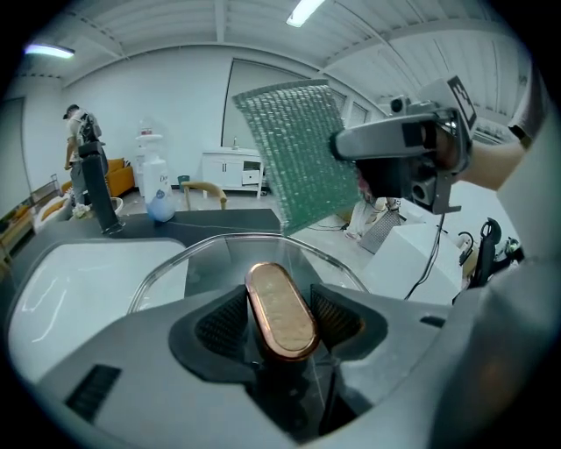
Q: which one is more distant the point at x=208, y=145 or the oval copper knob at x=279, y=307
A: the point at x=208, y=145
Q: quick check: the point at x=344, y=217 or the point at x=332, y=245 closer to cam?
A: the point at x=332, y=245
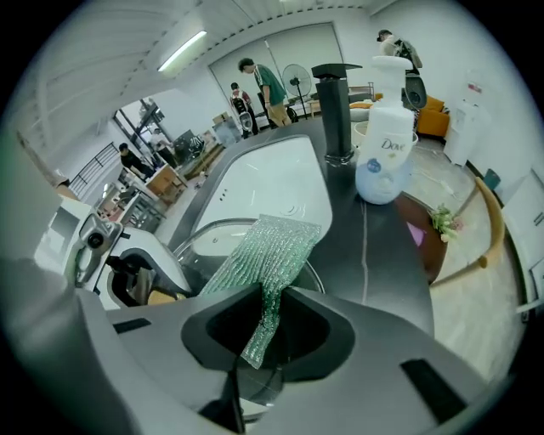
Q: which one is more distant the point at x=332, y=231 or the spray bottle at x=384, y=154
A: the point at x=332, y=231
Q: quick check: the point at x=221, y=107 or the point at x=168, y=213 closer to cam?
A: the point at x=168, y=213
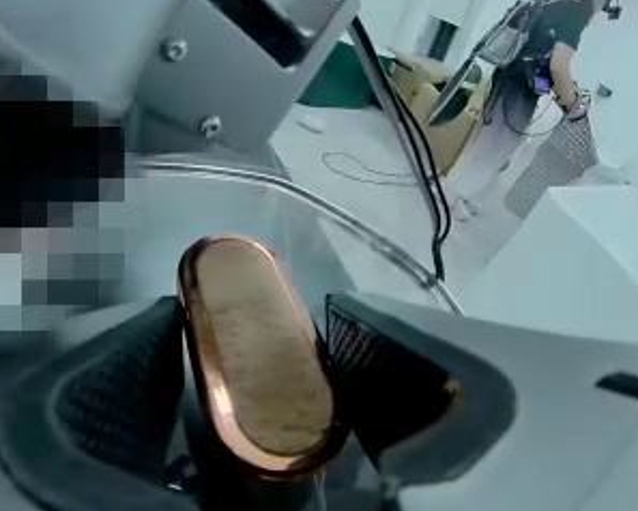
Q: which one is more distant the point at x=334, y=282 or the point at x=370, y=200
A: the point at x=370, y=200
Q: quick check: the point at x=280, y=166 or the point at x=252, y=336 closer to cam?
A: the point at x=252, y=336
